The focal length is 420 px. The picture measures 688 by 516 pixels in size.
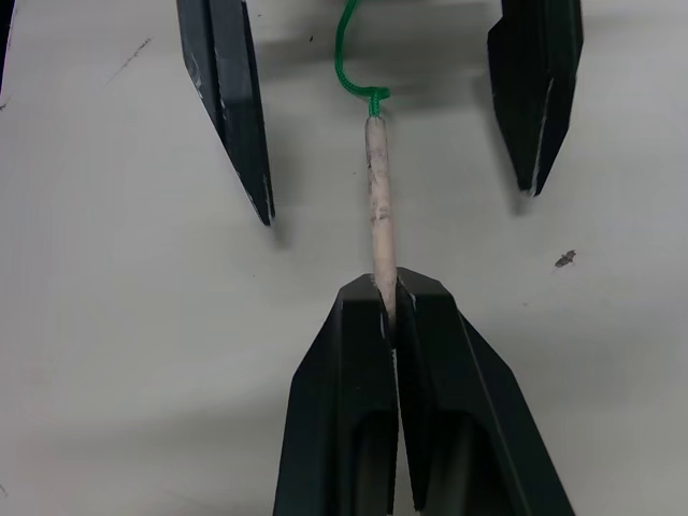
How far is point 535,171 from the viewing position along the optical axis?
0.362 feet

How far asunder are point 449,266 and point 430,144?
4.0 centimetres

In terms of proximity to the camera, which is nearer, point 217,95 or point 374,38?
point 217,95

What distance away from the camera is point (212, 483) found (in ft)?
0.319

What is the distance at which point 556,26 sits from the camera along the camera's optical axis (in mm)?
101

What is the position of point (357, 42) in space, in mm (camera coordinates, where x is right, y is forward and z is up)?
(5, 143, 73)

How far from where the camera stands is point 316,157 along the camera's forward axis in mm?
129

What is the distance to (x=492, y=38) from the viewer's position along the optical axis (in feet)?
0.405

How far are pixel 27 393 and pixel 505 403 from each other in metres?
0.113

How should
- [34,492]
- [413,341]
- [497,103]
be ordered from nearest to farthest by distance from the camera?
[413,341] → [34,492] → [497,103]

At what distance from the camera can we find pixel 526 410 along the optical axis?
61mm

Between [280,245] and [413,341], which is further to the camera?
[280,245]

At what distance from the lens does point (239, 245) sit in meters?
0.119

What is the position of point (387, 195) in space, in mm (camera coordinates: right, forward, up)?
(11, 105, 15)

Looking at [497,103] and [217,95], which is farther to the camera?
[497,103]

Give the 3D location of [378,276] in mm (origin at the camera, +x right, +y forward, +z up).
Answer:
(8, 93, -5)

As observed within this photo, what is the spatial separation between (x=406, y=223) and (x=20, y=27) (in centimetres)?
15.7

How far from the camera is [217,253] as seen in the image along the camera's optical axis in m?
0.119

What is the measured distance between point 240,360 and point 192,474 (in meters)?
0.028

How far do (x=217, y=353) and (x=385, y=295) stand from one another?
0.049 meters

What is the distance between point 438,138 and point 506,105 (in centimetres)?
2.2

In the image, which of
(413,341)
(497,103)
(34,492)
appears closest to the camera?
(413,341)

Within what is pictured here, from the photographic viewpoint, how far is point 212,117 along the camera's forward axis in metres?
0.098
